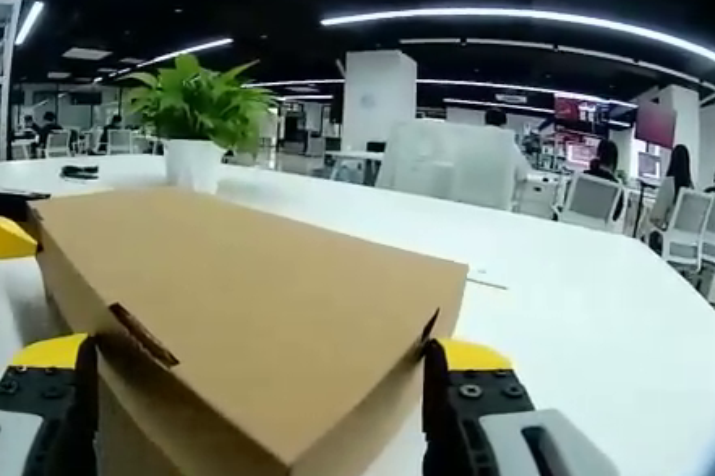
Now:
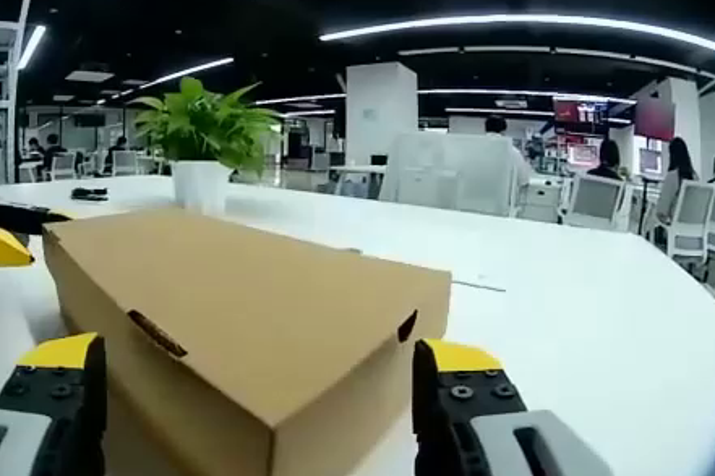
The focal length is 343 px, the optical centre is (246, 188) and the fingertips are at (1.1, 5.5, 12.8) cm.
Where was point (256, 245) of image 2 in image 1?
[258, 230]
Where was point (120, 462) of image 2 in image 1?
[108, 461]
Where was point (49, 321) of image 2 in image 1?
[34, 305]
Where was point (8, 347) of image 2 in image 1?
out of view
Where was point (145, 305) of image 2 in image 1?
[129, 298]
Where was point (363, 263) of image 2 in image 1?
[378, 253]
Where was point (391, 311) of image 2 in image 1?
[412, 311]
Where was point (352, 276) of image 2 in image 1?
[366, 268]
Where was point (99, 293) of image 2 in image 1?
[80, 281]
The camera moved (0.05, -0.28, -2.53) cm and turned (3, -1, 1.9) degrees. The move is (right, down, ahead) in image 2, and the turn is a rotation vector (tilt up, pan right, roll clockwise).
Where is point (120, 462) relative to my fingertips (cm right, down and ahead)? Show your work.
Same point in image 1: (108, 461)
Lens distortion: too large to triangulate
Estimated depth ≈ 13.3 cm
Right of the camera ≈ -7.0 cm
Down from the camera ≈ 15.2 cm
Offset = (right, down, depth) − fingertips = (-7.0, 15.2, 13.3) − (1.1, 5.5, 12.8) = (-8.1, 9.7, 0.5) cm
Would closing now pinch that exact spot? no
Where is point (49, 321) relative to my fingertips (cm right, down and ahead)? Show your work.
Same point in image 1: (34, 305)
Lens distortion: too large to triangulate
Estimated depth ≈ 27.7 cm
Right of the camera ≈ -19.5 cm
Down from the camera ≈ 13.1 cm
Offset = (right, down, depth) − fingertips = (-19.5, 13.1, 27.7) − (1.1, 5.5, 12.8) = (-20.6, 7.6, 14.9) cm
Would closing now pinch that exact spot? no
